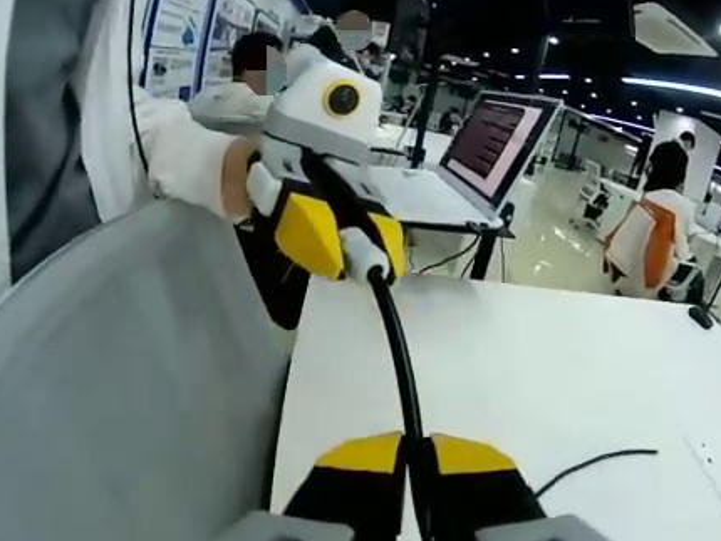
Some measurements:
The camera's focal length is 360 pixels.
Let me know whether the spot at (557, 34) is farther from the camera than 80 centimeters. no
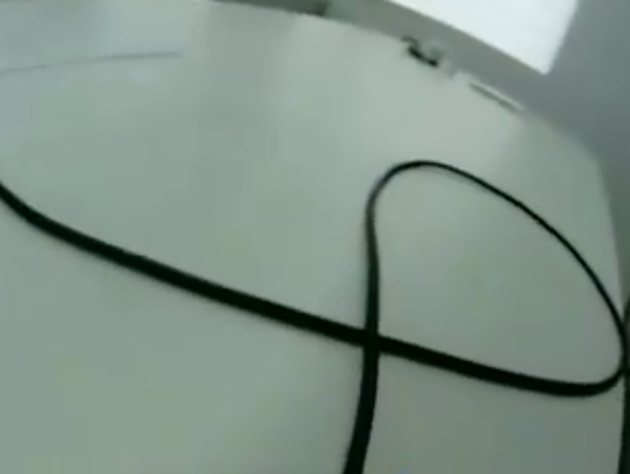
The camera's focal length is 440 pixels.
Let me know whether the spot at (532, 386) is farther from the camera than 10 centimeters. yes
